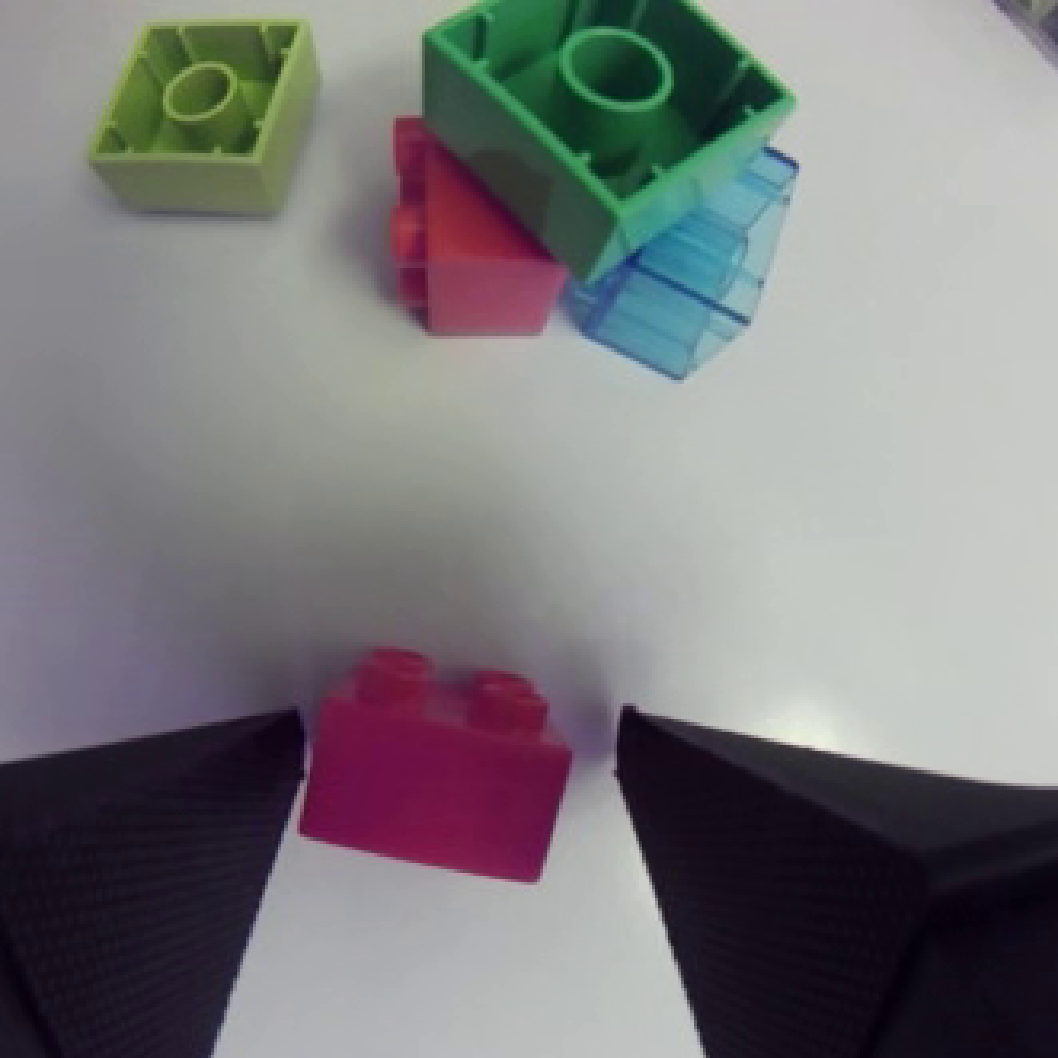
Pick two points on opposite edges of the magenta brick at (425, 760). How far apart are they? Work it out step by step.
True size ≈ 3.2 cm
Opposite edges: (311, 736), (564, 790)
Size in pixels = √((564 - 311)² + (790 - 736)²) = 259 px
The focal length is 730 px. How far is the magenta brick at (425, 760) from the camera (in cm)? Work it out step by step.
Distance = focal length × true size / size in pixels = 730 × 3.2 / 259 = 9.0 cm
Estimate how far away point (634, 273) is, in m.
0.09
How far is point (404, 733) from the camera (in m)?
0.09
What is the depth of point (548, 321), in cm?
12.0
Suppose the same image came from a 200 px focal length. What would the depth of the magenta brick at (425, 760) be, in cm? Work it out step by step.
Distance = focal length × true size / size in pixels = 200 × 3.2 / 259 = 2.5 cm
